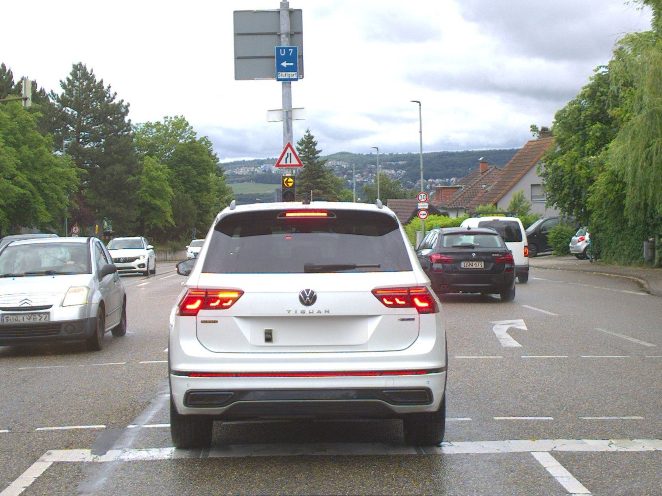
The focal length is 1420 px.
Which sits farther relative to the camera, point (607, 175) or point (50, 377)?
point (607, 175)

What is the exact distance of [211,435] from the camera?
8905mm

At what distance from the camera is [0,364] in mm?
16553

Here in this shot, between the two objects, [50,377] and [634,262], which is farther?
[634,262]

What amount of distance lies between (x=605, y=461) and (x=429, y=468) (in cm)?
117

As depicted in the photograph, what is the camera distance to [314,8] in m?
40.6

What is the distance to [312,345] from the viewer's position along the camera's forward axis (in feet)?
28.2

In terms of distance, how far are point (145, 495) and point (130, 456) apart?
126 cm

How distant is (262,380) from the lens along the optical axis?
8.53m

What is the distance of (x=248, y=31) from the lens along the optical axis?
40807 mm

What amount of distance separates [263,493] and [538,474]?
5.61 feet

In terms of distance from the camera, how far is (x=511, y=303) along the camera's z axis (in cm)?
2729

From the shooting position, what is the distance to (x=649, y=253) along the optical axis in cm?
4752

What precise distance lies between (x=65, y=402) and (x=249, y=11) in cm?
2956

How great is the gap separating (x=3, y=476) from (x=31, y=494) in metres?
0.76

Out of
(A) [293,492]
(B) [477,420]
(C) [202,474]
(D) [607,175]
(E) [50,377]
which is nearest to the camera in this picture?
(A) [293,492]

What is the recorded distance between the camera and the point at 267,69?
40844mm

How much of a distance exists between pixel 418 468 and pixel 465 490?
0.68 metres

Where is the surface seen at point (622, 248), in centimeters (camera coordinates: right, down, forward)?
(1057, 3, 5157)

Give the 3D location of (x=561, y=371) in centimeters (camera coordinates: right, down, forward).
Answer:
(240, 128, 1482)

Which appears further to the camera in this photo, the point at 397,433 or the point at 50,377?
the point at 50,377

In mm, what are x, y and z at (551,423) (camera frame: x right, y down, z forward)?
(1692, 1341, 10896)

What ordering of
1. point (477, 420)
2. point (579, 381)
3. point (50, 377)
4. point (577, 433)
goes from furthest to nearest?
point (50, 377) > point (579, 381) > point (477, 420) > point (577, 433)
